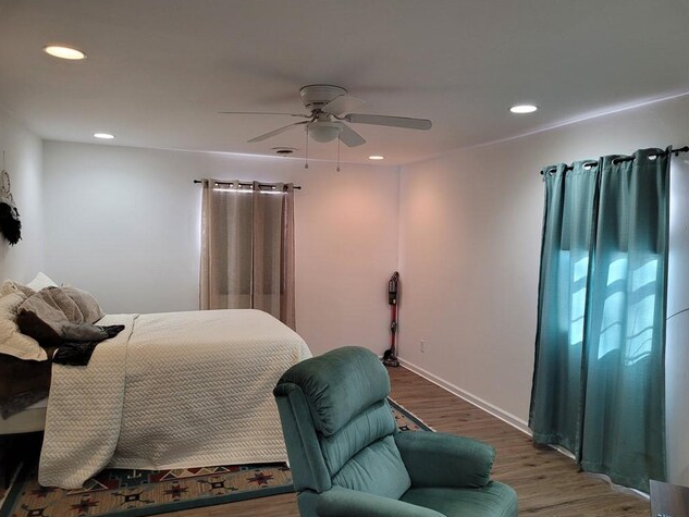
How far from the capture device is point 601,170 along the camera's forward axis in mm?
3144

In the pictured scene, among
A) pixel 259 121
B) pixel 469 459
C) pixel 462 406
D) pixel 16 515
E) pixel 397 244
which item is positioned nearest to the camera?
pixel 469 459

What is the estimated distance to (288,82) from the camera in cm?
263

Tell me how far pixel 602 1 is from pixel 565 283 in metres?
2.19

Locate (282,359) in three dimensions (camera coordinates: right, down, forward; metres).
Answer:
(-0.42, 0.69, 3.37)

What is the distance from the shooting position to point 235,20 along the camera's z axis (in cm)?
187

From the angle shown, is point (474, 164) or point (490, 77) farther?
point (474, 164)

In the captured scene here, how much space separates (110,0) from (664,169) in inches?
113

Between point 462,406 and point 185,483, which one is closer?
point 185,483

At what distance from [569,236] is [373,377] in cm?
193

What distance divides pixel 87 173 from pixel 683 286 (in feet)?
16.5

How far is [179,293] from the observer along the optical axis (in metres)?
5.22

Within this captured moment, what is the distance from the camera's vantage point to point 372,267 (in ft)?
19.6

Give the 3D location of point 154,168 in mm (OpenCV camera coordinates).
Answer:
(-1963, -931, 5098)

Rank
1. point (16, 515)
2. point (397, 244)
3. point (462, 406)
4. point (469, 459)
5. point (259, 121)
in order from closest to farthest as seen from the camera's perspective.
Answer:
point (469, 459)
point (16, 515)
point (259, 121)
point (462, 406)
point (397, 244)

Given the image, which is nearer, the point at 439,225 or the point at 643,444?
the point at 643,444

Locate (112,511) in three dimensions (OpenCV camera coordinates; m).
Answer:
(-1.27, 1.38, 2.71)

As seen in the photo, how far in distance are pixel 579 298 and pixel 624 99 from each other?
131 cm

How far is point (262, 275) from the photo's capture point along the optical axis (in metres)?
5.40

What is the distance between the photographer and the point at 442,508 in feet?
6.65

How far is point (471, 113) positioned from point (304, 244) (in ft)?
9.27

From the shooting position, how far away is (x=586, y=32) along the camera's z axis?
193 centimetres

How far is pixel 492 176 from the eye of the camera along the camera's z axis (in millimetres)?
4368
